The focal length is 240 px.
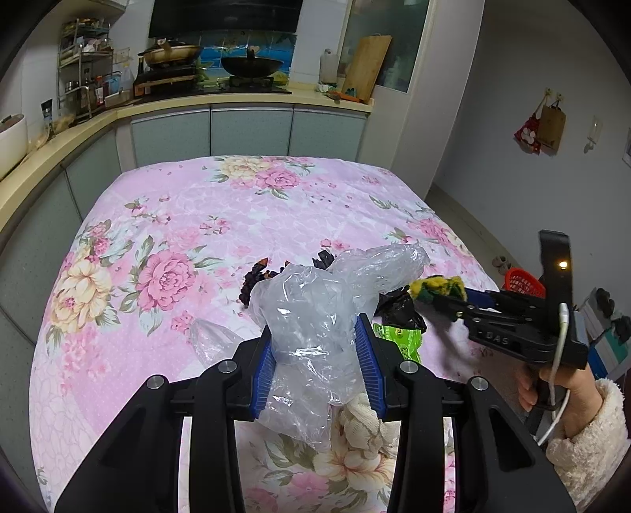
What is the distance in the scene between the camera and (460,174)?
1998mm

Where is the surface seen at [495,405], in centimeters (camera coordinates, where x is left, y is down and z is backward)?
(-5.4, 4.3, -4.8)

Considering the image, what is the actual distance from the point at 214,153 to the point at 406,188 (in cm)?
84.2

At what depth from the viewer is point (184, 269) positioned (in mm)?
245

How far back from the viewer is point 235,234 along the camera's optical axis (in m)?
0.302

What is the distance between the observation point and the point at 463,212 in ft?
6.757

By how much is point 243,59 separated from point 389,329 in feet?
3.855

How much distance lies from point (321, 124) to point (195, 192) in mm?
881

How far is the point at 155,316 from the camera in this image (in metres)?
0.200

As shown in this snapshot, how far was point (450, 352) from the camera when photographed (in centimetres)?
22.6

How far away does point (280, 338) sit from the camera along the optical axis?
10.6 cm

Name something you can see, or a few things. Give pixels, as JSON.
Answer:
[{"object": "clear plastic bag", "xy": [312, 316]}, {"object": "white cable", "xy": [558, 355]}]

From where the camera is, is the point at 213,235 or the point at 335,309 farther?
the point at 213,235

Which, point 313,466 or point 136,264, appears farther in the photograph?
point 136,264

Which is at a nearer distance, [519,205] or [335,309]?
[335,309]

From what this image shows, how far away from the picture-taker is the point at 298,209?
36.4 cm

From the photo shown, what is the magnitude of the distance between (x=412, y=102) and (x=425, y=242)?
0.792 m

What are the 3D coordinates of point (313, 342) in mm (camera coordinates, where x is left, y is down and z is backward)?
(1, 38, -110)
